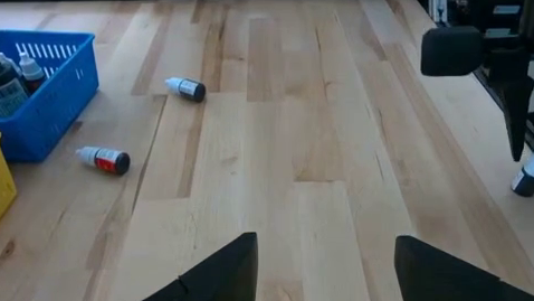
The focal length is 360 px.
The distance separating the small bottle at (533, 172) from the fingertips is 10.0 inches.
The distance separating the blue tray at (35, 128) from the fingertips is 12.3 inches.
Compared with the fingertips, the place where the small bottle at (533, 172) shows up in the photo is higher.
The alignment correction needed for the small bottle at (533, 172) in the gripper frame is 7.1 inches right and 1.3 inches down.
